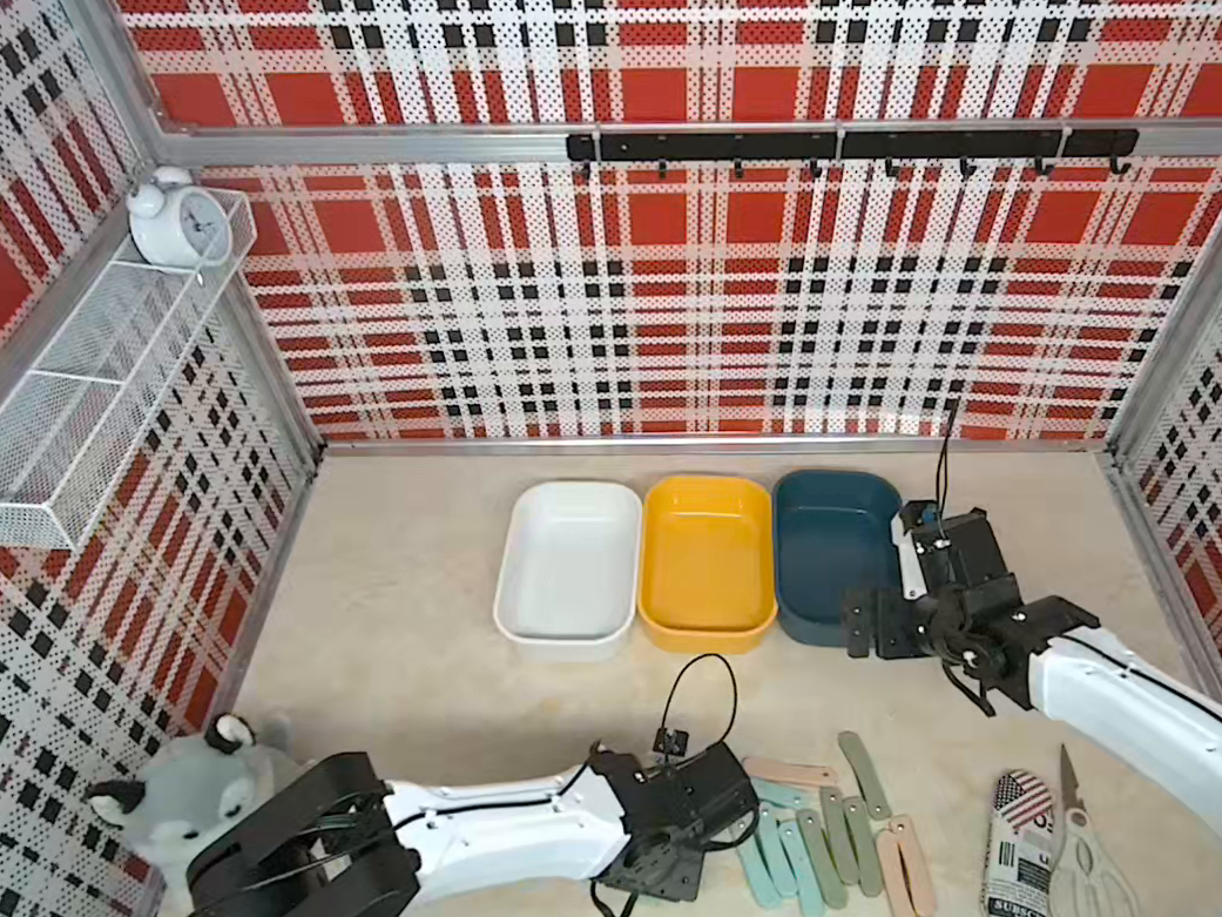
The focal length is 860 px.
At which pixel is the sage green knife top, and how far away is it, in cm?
(849, 742), 95.3 cm
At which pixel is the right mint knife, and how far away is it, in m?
(812, 905), 0.835 m
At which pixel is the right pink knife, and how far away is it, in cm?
(910, 888), 84.0 cm
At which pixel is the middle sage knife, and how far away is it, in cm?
(835, 827), 88.1 cm
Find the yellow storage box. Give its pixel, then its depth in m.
(706, 579), 1.085 m
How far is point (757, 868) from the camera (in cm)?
85.5
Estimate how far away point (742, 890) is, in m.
0.850
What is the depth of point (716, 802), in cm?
68.4
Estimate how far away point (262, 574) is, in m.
1.160
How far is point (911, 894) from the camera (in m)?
0.836
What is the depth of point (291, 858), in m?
0.479
